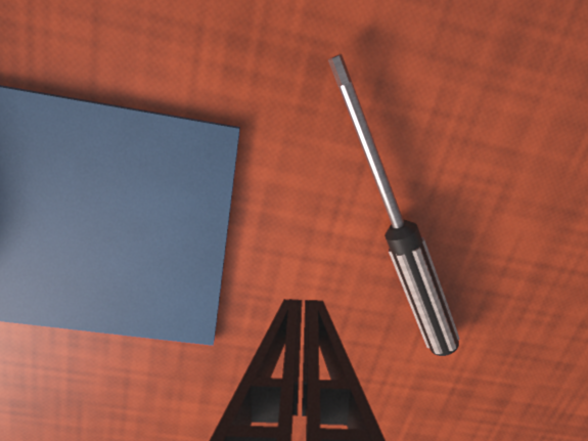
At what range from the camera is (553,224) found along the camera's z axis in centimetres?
18.5

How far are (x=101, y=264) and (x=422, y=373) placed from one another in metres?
0.163

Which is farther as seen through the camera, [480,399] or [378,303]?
[480,399]

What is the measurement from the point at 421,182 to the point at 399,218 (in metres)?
0.019

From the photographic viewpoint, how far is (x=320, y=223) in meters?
0.182

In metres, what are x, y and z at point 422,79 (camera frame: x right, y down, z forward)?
(0.049, -0.053, 0.160)

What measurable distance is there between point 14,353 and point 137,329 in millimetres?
62

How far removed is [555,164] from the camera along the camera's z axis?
6.85 inches

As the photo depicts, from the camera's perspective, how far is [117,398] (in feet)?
0.710

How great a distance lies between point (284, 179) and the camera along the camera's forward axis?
0.174 metres

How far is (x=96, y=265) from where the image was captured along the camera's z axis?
0.599 ft

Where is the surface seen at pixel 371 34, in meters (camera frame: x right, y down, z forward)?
(0.028, -0.067, 0.154)

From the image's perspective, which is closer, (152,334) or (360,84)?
(360,84)

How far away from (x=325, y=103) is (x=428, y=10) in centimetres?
4.8

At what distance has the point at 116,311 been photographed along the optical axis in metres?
0.192

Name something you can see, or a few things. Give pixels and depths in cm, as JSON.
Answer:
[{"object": "tile", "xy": [101, 216], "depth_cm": 17.4}, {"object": "screwdriver", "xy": [403, 236], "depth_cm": 17.0}]

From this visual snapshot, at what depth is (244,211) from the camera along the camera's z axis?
0.179 m

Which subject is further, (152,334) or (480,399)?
(480,399)
